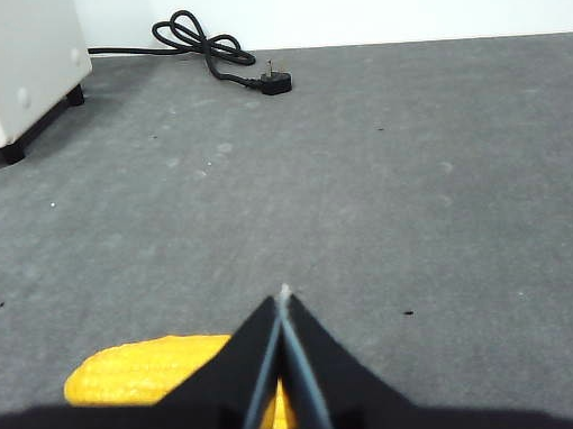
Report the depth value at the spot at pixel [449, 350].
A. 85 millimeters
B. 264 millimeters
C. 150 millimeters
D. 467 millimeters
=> B
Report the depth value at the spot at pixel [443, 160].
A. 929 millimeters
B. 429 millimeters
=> B
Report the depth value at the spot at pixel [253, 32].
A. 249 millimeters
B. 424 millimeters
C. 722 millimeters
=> C
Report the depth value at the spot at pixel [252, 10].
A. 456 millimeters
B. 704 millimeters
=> B
